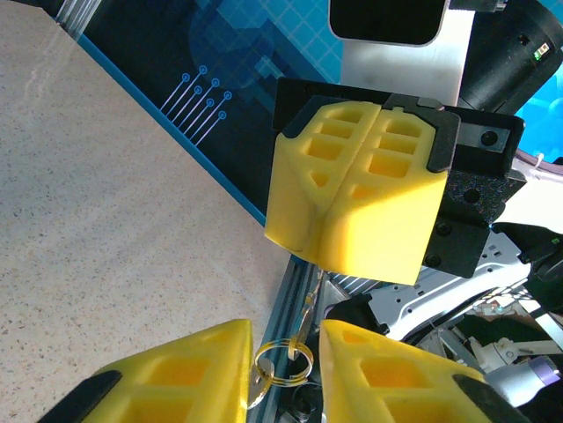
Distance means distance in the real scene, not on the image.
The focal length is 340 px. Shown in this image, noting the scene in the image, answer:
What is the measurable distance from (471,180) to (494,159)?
0.043 ft

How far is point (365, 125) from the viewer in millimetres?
109

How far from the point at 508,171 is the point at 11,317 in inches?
14.57

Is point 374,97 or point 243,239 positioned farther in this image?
point 243,239

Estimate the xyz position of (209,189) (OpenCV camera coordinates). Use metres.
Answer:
(-0.142, -0.044, 0.681)

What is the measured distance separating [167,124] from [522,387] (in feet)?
2.980

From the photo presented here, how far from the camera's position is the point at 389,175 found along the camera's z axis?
96 mm

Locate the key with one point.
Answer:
(309, 304)

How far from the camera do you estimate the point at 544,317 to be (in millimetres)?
710

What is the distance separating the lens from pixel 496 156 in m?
0.136

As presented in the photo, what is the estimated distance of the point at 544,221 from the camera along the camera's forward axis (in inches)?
12.95

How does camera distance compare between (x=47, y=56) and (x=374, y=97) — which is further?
(x=47, y=56)

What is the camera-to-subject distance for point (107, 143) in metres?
0.540

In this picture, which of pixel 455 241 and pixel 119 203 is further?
pixel 119 203

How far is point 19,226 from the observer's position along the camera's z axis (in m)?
0.346

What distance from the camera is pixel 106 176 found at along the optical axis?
1.601 feet

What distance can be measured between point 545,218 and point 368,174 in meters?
0.331

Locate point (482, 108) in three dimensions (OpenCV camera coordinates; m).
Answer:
(0.110, -0.056, 0.186)
